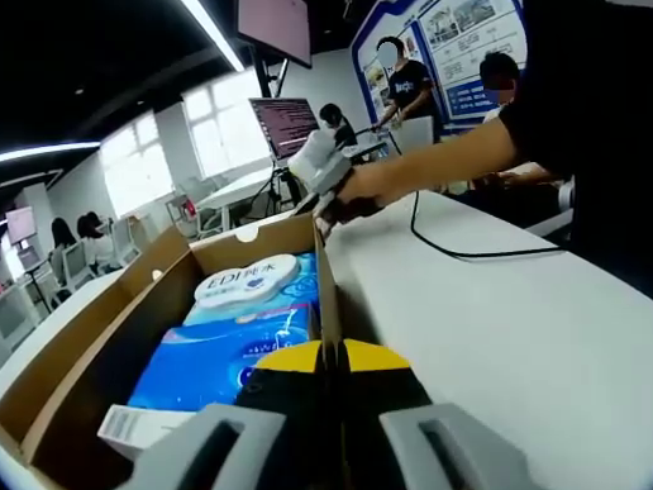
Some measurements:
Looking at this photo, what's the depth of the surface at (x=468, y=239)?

About 31.6 cm.

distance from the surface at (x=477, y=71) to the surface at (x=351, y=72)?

roughly 279.7 cm

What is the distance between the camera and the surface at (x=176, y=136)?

Around 359.6 cm.

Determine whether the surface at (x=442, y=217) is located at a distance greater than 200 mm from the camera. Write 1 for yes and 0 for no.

1

